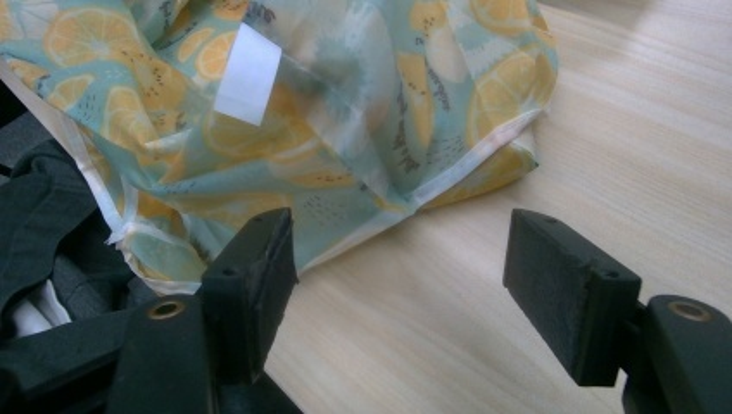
Which lies at a shorter distance from the camera: the cloth at 415,78 or the white label at 247,81?
=> the white label
Determine the physical width of the white label at 247,81. Round it.
=> 1 cm
